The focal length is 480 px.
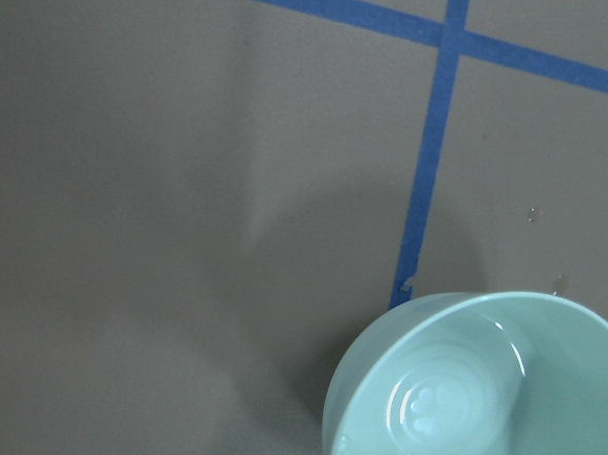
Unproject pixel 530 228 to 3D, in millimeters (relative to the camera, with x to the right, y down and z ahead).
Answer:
(102, 0, 220)

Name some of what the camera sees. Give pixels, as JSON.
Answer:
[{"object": "little water", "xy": [503, 332]}]

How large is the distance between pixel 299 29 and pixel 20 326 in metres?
0.149

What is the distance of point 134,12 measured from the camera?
0.167 meters

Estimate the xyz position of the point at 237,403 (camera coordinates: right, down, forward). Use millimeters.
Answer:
(-27, 71, 196)

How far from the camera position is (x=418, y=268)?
20.8 cm

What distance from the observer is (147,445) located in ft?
0.622

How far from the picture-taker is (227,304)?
0.189 metres

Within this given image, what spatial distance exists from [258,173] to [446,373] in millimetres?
116

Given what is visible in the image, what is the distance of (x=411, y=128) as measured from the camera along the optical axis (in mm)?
199

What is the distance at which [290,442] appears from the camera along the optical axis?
0.673ft

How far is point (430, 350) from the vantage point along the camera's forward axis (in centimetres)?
20.5

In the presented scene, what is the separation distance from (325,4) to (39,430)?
0.192 m

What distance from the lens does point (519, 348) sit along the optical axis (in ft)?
0.689

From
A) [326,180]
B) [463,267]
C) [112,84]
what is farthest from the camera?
[463,267]

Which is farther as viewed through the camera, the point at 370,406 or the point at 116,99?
the point at 370,406

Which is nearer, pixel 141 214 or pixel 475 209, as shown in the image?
pixel 141 214

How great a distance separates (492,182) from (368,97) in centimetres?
6.8
